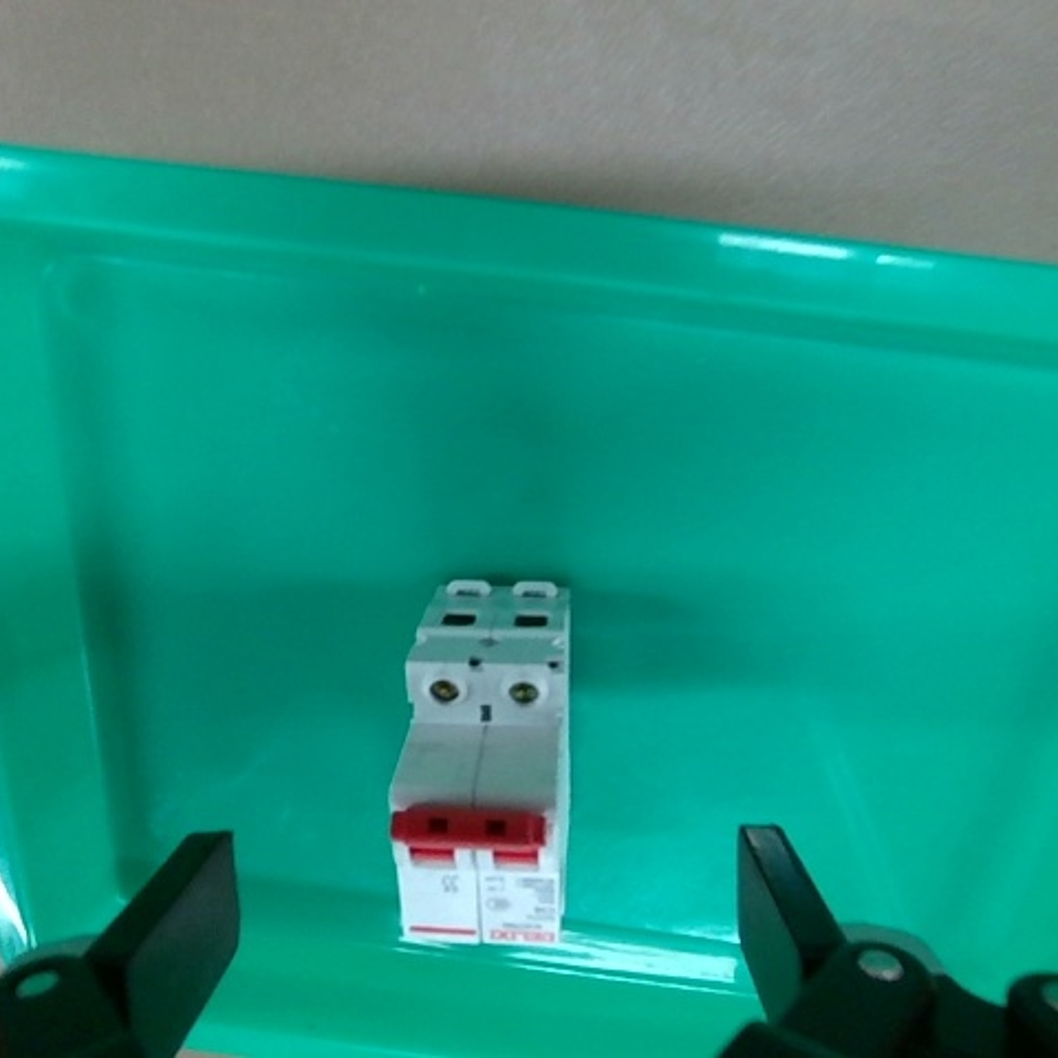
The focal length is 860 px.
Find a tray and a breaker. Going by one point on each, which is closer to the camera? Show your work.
Tray: pixel (887, 516), depth ~ 21.1 cm
Breaker: pixel (481, 772), depth ~ 18.3 cm
Depths: 18.3 < 21.1
Closer to the camera: breaker
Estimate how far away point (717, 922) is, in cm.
27.1
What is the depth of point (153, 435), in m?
0.216
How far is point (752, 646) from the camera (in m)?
0.229
